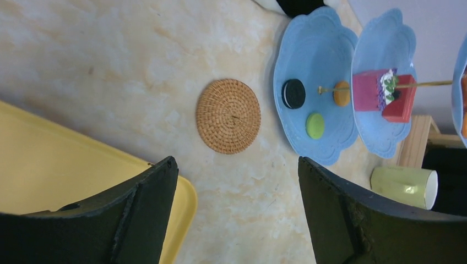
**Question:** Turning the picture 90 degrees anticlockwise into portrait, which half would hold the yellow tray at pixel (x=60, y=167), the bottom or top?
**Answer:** Bottom

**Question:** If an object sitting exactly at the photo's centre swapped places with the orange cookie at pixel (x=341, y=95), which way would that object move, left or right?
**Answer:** Right

